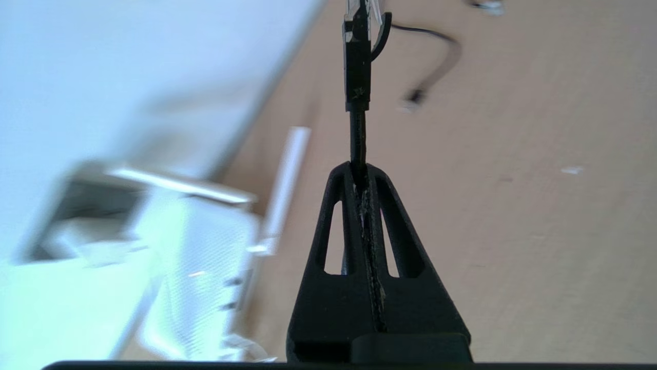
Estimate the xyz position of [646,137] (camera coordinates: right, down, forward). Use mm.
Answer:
(318, -48, 329)

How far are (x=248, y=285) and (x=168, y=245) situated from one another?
123 millimetres

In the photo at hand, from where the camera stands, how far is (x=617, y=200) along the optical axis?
329 millimetres

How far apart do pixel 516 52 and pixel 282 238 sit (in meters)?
0.356

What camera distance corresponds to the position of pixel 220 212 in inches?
16.93

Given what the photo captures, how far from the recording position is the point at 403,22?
43.1cm

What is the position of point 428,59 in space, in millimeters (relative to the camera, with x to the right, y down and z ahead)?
(126, -156, 412)

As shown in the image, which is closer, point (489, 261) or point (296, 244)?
point (489, 261)

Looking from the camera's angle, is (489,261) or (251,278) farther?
(251,278)

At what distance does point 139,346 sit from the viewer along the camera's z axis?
1.583 ft

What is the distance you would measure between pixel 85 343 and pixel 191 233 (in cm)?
18.6

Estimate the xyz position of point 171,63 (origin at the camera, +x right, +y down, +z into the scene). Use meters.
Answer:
(-0.153, -0.121, 0.331)

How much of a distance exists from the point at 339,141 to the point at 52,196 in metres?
0.300

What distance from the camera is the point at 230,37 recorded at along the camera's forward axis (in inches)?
14.85

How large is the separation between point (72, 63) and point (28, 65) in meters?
0.027

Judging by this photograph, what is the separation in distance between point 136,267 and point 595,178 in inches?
21.14

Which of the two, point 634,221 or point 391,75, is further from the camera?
point 391,75

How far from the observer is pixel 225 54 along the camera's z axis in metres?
0.383

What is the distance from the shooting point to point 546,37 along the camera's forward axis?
373 millimetres

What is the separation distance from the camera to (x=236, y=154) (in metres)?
0.480

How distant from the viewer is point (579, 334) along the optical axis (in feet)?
1.065
